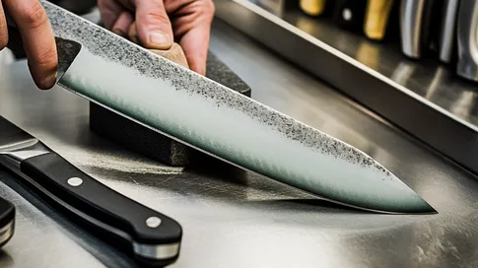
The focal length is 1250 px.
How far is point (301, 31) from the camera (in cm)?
91.4
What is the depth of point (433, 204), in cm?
73.7
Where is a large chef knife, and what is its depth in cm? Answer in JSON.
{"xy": [197, 115], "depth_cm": 72.3}
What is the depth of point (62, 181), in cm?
69.4
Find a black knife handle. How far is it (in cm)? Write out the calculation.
Position in the image: (107, 210)
Opposite edges: (27, 159), (178, 253)
Size in pixels = √((178 - 27)² + (253 - 159)²) = 178 px
Actual size ≈ 9.6 cm
Depth = focal length · actual size / size in pixels = 1250 · 9.6 / 178 = 67.4 cm
